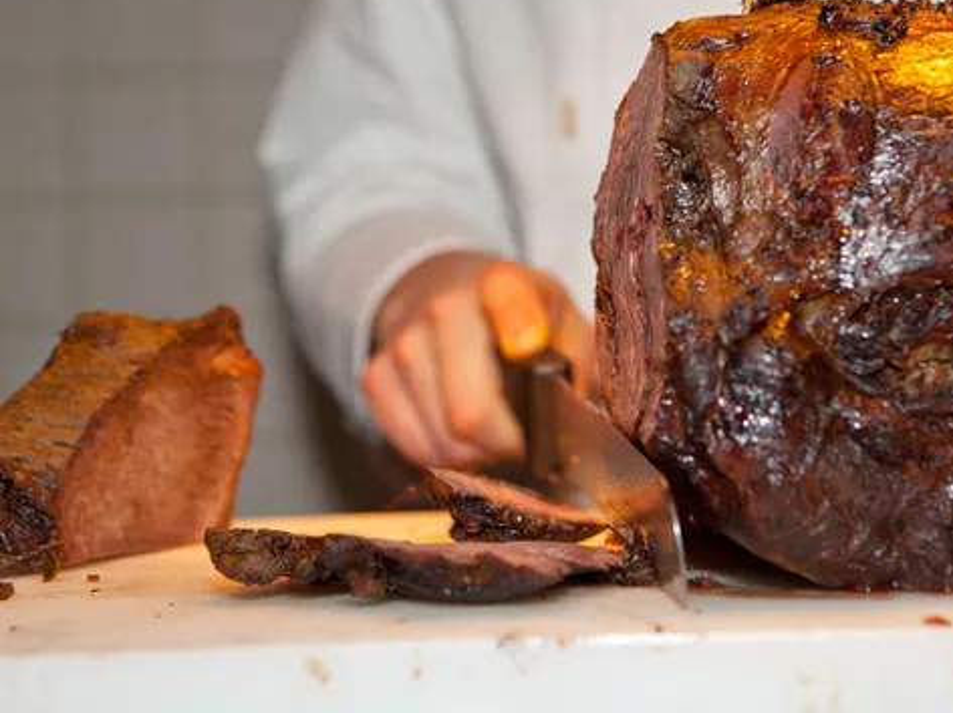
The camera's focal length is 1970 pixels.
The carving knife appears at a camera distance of 889 mm.
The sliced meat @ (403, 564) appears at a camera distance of 754 mm.
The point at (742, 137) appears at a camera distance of 782 mm.
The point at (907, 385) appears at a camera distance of 771 mm.
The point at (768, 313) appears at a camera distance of 764 mm.
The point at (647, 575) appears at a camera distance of 789 mm.
